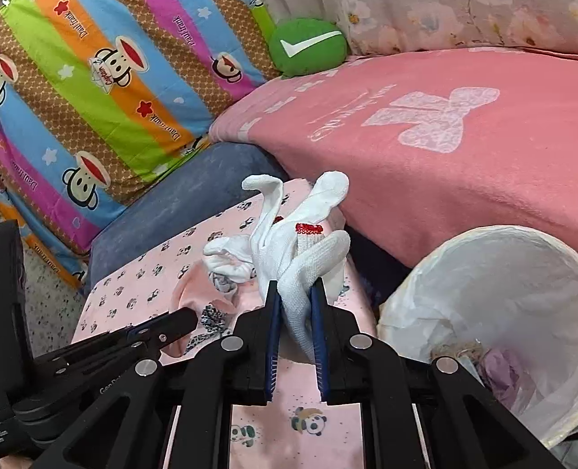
Is the white-lined basket at [520, 281] more than 0.1 m from where the picture was taken?
yes
Guess how far the striped monkey-print quilt at [92, 78] is from the lens. In m, please.
0.693 m
the depth at the white knit glove at [308, 254]? In m, please.
0.129 m
Depth estimate for the surface at [220, 136], please. In m, please.
1.027 m
Based on this photo, what's the distance between the white knit glove at [308, 254] and the surface at [406, 325]? In m, please.
0.159 m
What's the z-distance of the surface at [406, 325] from the camera? In m, please.
0.230 m
